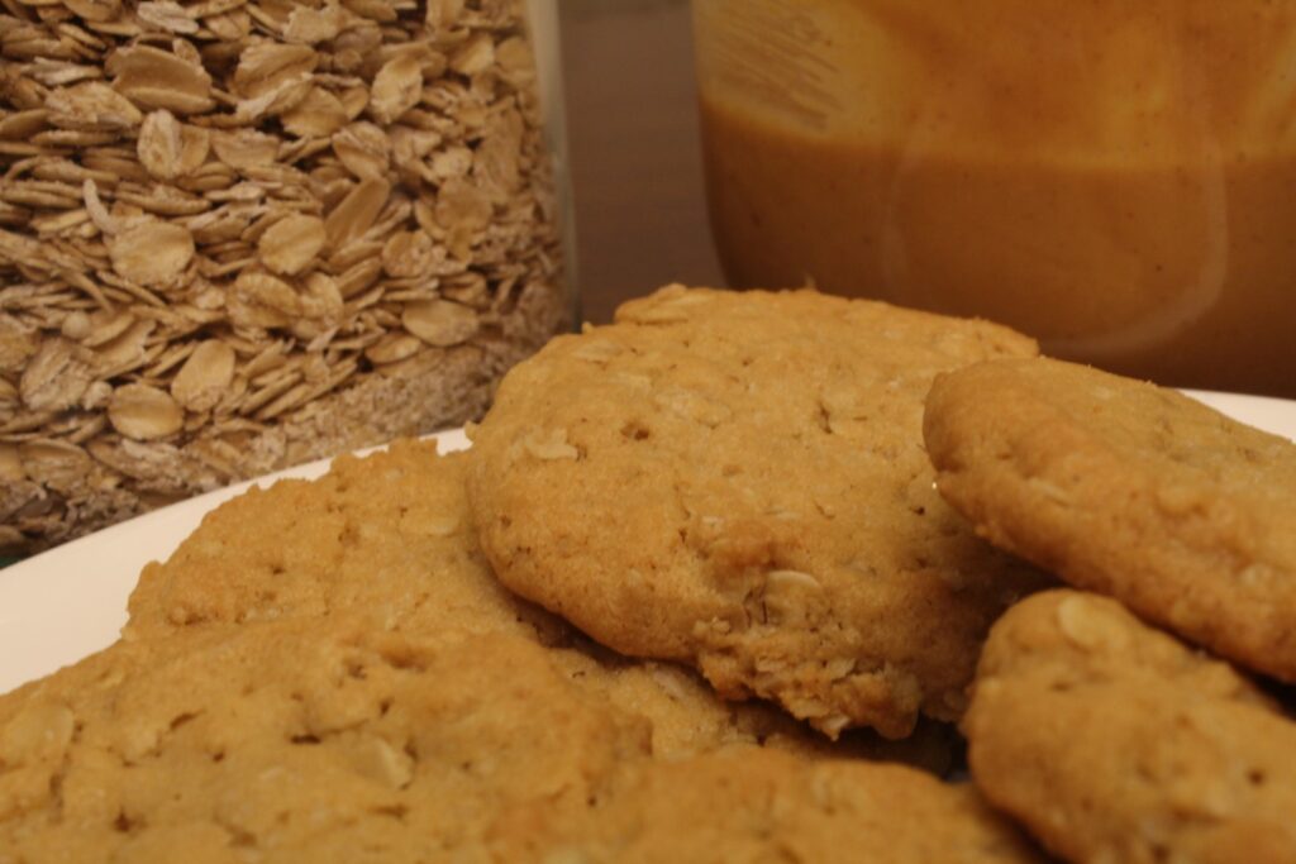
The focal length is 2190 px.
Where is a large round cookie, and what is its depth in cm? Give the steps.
Location: (430, 591)
Endpoints: (204, 520), (949, 759)
Span in the image = √((949 − 204)² + (759 − 520)²) = 782 px
Real span ≈ 7.2 cm
Depth = focal length × real span / span in the image = 2190 × 7.2 / 782 = 20.2 cm
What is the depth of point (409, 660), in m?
0.176
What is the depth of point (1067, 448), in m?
0.167
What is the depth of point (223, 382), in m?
0.231
